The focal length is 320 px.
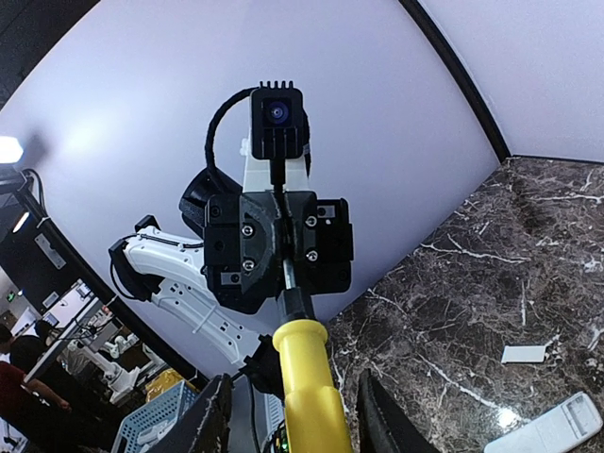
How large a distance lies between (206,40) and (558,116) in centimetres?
77.5

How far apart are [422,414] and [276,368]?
0.24 meters

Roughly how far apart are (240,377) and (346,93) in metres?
0.73

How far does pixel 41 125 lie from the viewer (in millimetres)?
572

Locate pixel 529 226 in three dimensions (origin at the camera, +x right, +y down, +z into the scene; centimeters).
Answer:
(43.7, -0.1, 48.7)

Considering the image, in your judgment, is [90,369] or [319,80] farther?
[90,369]

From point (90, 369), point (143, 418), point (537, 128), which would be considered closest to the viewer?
point (537, 128)

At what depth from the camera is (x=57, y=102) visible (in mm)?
568

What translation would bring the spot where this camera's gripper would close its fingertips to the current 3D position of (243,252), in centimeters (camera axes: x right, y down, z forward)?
(-3.1, -3.6, 10.5)

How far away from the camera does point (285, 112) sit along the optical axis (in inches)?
8.31

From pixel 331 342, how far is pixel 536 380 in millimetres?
425

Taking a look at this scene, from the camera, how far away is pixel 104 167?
0.62 meters

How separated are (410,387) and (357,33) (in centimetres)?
72.4

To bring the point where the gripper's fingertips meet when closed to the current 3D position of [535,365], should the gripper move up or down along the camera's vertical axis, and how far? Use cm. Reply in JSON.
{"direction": "down", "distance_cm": 12.3}

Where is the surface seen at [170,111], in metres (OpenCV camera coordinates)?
(-0.260, -0.245, 0.623)

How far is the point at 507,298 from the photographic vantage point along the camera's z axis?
41.9cm

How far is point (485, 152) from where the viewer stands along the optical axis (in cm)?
75.8

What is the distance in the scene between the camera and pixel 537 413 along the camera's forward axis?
0.833 feet

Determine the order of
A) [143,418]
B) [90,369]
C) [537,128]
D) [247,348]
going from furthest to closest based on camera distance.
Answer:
1. [90,369]
2. [143,418]
3. [537,128]
4. [247,348]

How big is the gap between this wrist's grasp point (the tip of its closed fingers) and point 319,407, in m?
0.02

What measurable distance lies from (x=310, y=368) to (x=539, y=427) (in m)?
0.34

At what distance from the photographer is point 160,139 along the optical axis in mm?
632

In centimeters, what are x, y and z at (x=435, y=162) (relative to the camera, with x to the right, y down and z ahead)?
(35.4, -16.0, 74.0)

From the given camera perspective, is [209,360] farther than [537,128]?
Yes

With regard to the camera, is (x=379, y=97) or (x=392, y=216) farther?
(x=392, y=216)

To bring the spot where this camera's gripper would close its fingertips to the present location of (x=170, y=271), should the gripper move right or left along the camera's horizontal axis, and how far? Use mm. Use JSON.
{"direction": "left", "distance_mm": 166}

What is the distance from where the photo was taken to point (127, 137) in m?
0.62
